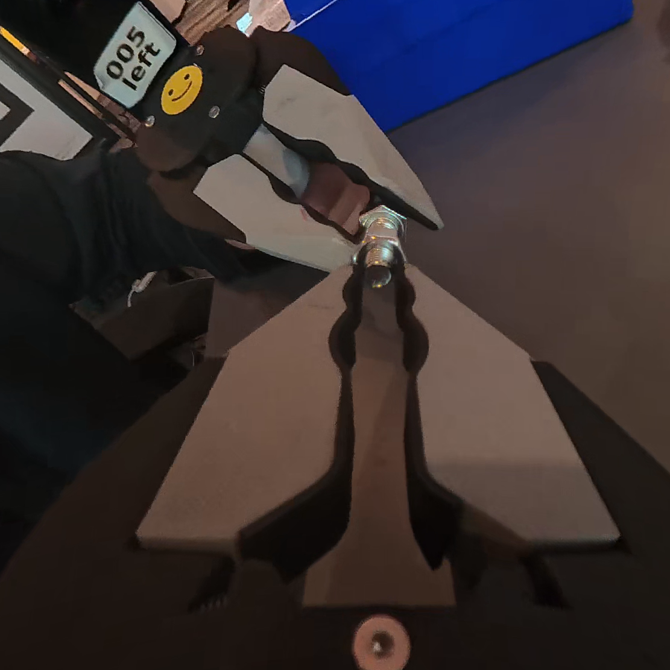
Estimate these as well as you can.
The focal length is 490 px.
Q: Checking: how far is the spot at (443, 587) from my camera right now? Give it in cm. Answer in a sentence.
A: Seen from the camera, the spot at (443, 587) lies at a depth of 18.9cm.
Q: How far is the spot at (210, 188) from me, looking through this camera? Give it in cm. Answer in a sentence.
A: The spot at (210, 188) sits 20.7cm from the camera.
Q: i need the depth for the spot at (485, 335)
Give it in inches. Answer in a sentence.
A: The z-distance from the camera to the spot at (485, 335) is 3.9in.
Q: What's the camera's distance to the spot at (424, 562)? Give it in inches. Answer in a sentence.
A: From the lens, the spot at (424, 562) is about 7.8in away.
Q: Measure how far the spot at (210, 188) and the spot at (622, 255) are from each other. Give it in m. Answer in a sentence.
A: The direct distance between the spot at (210, 188) and the spot at (622, 255) works out to 0.184m.
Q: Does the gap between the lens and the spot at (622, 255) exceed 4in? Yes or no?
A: yes
